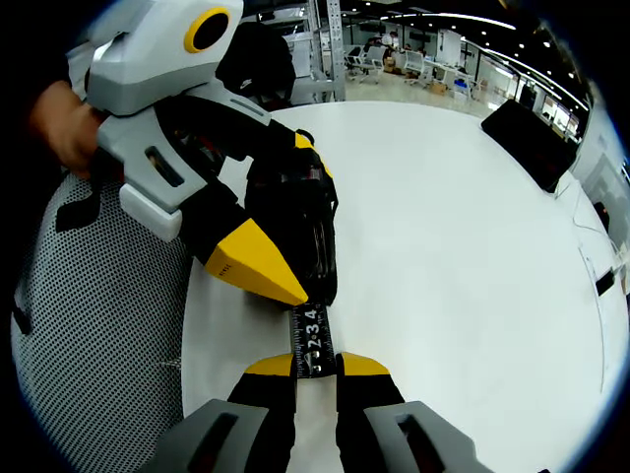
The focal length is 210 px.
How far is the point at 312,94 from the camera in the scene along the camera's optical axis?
69.8cm

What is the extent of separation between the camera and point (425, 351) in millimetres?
119

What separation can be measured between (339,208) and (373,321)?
0.351 ft

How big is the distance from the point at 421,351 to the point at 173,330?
21.8 cm

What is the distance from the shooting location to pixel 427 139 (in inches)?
10.34

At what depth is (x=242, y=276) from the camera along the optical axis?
8.3 cm

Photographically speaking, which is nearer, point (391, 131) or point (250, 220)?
point (250, 220)

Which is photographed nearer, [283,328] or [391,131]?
[283,328]

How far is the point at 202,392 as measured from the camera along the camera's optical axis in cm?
11.2

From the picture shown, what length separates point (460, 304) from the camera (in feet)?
0.436

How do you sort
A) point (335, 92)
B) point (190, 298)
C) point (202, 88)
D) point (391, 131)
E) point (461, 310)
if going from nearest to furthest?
point (202, 88) < point (461, 310) < point (190, 298) < point (391, 131) < point (335, 92)

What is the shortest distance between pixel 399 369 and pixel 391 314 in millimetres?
40

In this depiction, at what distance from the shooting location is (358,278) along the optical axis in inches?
6.07

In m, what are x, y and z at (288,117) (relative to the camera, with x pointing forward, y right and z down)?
(0.341, -0.054, -0.254)

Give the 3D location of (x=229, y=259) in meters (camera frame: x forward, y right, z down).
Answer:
(0.076, -0.034, 0.004)

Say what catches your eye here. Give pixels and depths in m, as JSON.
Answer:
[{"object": "blade", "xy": [310, 337], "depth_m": 0.112}, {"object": "case", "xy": [294, 221], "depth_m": 0.091}]

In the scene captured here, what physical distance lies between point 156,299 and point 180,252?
2.35 inches

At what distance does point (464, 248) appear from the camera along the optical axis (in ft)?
0.520
